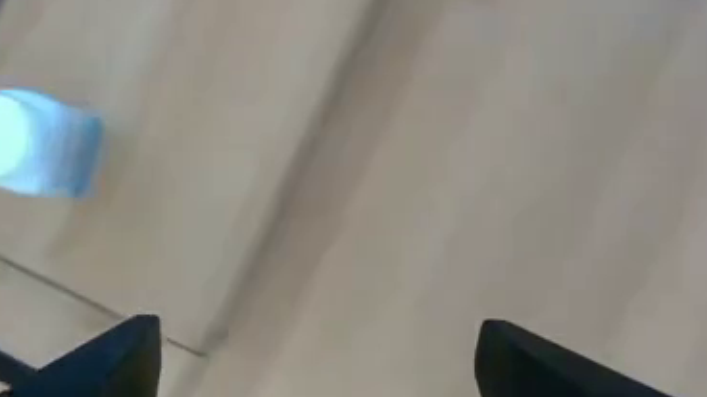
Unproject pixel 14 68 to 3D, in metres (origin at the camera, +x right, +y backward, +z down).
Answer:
(-0.199, -0.347, -0.078)

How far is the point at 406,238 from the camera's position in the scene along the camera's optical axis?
409 millimetres

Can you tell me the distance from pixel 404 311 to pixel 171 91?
201 millimetres

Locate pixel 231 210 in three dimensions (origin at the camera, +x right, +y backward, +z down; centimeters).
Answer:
(-7.1, -35.6, 0.7)

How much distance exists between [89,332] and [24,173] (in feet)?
0.51

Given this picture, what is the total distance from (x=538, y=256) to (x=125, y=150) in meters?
0.27

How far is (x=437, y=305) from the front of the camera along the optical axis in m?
0.41

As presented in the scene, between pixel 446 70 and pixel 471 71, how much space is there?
0.02m

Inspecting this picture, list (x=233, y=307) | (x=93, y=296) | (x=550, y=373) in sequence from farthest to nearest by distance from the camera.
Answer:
(x=233, y=307) > (x=93, y=296) > (x=550, y=373)

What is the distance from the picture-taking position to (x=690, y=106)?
42.3 cm

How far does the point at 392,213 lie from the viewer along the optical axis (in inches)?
16.11

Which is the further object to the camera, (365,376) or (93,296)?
(365,376)

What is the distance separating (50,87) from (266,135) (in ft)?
0.43

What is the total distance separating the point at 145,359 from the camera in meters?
0.09

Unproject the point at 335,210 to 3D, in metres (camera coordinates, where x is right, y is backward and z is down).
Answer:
(-0.013, -0.407, 0.008)

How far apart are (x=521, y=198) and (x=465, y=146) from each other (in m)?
0.05

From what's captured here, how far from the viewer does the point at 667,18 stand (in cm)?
42.3

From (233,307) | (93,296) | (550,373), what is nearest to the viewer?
(550,373)

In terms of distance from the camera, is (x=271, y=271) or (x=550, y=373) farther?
(x=271, y=271)

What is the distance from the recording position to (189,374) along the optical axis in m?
0.40

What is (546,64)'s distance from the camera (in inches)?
16.45

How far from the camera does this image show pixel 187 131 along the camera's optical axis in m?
0.36
